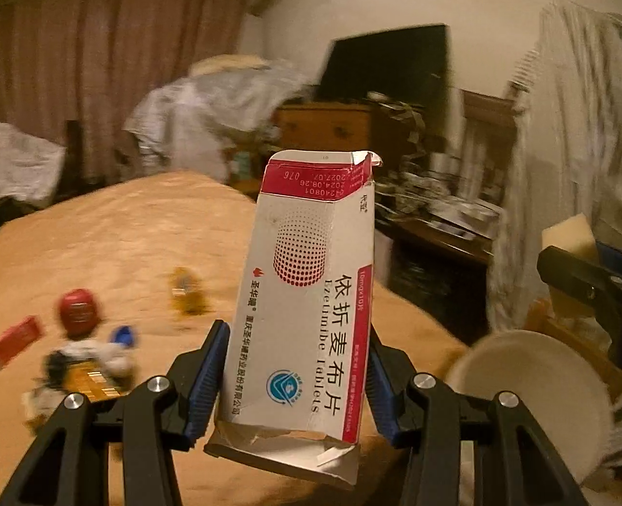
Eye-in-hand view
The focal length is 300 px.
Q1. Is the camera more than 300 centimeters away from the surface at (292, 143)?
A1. No.

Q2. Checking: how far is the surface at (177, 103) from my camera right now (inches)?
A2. 70.3

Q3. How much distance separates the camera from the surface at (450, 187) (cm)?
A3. 115.6

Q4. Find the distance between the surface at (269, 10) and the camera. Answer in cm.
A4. 224.5

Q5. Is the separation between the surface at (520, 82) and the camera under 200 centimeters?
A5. Yes.

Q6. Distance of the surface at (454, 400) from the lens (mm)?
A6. 67

